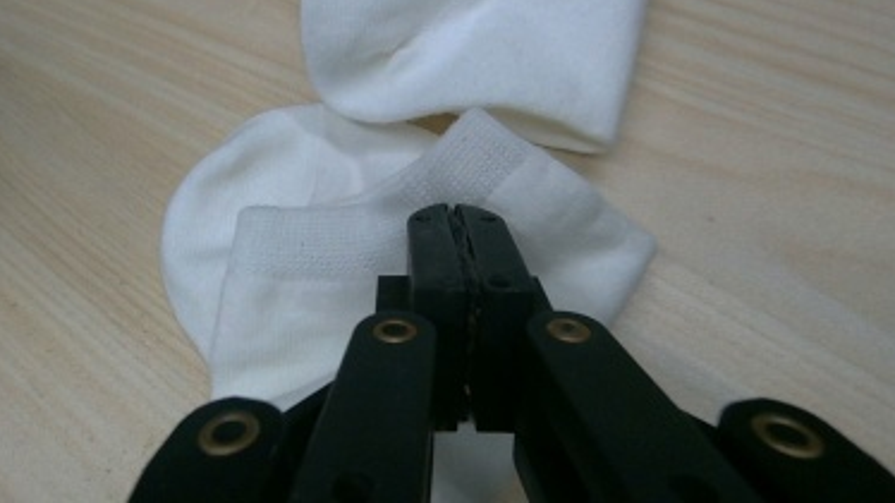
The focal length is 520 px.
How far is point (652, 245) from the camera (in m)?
0.117
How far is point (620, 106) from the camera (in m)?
0.125
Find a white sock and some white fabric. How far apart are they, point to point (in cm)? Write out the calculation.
White sock: pixel (302, 156), depth ≈ 13.5 cm
White fabric: pixel (460, 17), depth ≈ 13.3 cm
Difference in the image plane ≈ 5.4 cm
Depth difference = 13.5 - 13.3 = 0.2 cm
Total distance = √(difference in the image plane² + depth difference²) = √(5.4² + 0.2²) = 5.4 cm
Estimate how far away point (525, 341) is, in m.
0.070
